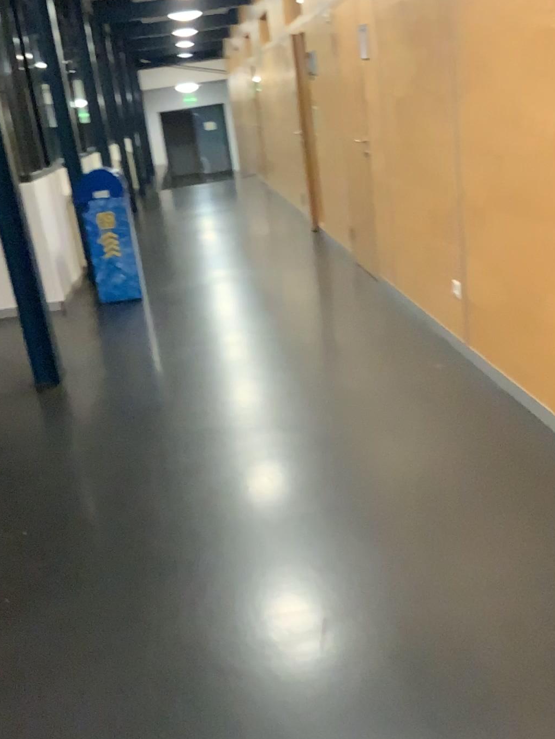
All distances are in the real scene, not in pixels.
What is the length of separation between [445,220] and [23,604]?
9.80 ft

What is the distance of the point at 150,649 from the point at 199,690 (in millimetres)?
262

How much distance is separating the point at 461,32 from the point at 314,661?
2996mm

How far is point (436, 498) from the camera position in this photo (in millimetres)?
3136

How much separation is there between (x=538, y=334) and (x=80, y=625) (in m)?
2.14

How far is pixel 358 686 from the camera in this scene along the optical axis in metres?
2.17

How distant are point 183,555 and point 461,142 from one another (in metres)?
2.46

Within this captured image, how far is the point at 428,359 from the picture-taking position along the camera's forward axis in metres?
4.71

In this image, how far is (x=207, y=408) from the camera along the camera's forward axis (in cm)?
437

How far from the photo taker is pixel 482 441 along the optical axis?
3.58 m

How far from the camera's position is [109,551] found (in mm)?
3032

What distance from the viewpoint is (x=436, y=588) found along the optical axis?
8.40ft

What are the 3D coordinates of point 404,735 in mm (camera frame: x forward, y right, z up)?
(1975, 291, -841)

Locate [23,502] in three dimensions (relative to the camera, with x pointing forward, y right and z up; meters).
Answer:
(3.54, -1.04, -0.54)

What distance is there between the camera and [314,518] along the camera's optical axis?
310 cm

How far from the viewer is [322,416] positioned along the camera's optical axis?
161 inches

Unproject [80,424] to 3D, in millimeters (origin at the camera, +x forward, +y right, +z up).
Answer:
(4367, -987, -278)
